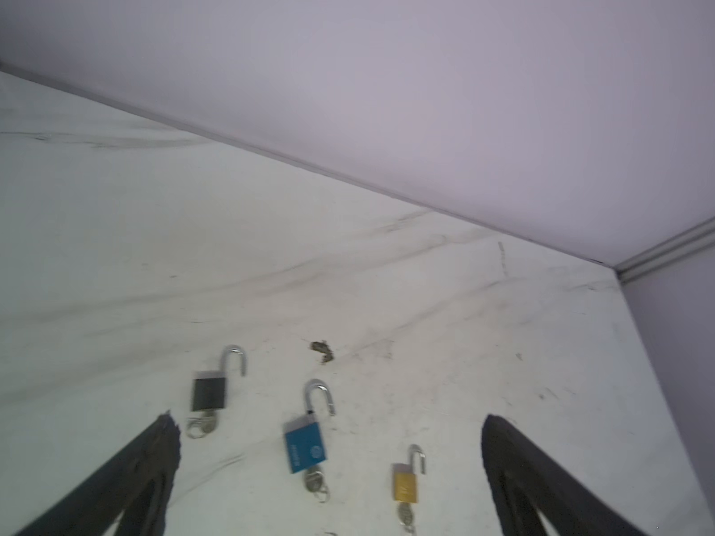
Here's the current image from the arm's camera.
Work out whether pixel (298,303) or the key @ (314,480) is the more distant one.
=> pixel (298,303)
Could you estimate how far the table @ (98,232) is from the camera?
=> approx. 33.7 centimetres
Tell me how far into the scene the black padlock @ (209,393) sits, measured from the camera.
=> approx. 29.7 centimetres
Find the distance between pixel (602,274) and the camera.
=> approx. 64.9 centimetres
